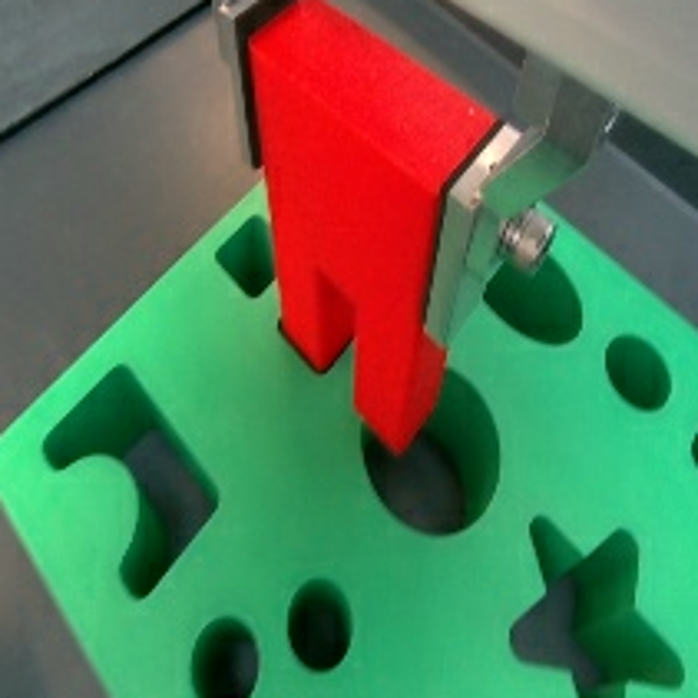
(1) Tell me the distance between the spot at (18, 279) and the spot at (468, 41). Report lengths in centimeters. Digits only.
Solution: 31.5
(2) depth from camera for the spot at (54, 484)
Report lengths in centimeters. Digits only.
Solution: 18.4
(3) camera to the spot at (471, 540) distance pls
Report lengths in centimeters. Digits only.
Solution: 18.7
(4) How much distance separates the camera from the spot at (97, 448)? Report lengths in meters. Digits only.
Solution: 0.219
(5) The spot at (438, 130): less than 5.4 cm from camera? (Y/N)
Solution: N.
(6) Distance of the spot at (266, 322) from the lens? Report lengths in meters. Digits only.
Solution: 0.215
